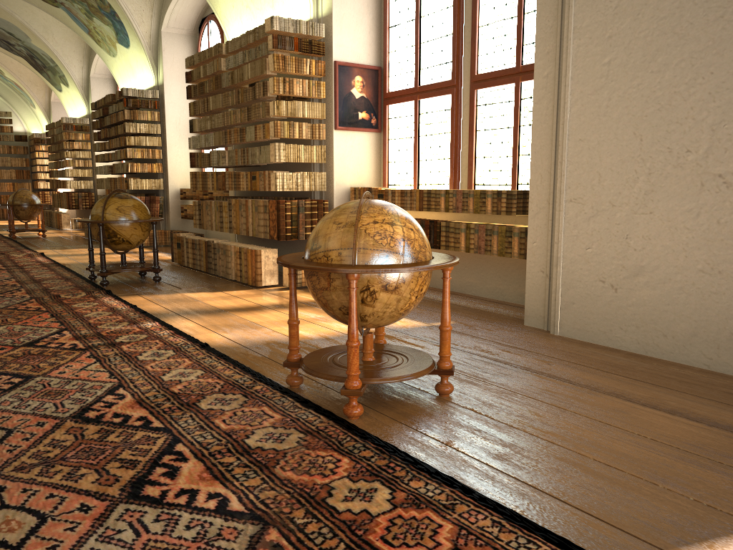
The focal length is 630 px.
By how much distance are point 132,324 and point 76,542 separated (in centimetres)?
439

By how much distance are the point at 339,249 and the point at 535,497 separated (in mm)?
1901

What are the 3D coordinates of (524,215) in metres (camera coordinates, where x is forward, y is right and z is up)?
(7.88, 1.96, 0.89)

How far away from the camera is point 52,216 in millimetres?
23008

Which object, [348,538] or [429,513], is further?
[429,513]

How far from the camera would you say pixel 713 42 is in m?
4.91

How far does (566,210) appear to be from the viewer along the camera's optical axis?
6.16 meters

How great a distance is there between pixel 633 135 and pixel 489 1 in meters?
3.47

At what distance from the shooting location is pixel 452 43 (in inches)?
339

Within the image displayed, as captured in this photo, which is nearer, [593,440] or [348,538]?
[348,538]

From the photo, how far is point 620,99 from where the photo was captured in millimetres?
5585

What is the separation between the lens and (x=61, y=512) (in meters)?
2.86

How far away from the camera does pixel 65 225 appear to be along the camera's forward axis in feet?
72.4

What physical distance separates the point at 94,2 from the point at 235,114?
8383 millimetres

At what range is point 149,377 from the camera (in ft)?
16.0

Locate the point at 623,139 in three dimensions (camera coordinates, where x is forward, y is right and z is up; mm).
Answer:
(5603, 2266, 1310)

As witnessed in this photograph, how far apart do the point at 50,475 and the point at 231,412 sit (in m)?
1.17

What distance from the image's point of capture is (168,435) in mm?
3747

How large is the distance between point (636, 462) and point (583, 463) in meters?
0.29

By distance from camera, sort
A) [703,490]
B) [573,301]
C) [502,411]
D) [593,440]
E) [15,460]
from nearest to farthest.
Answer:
[703,490] < [15,460] < [593,440] < [502,411] < [573,301]

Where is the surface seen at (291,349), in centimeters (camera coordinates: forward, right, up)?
(465, -55, -45)

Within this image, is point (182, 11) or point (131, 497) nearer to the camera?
point (131, 497)

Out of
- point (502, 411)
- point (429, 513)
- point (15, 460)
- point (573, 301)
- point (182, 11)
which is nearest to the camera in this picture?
point (429, 513)
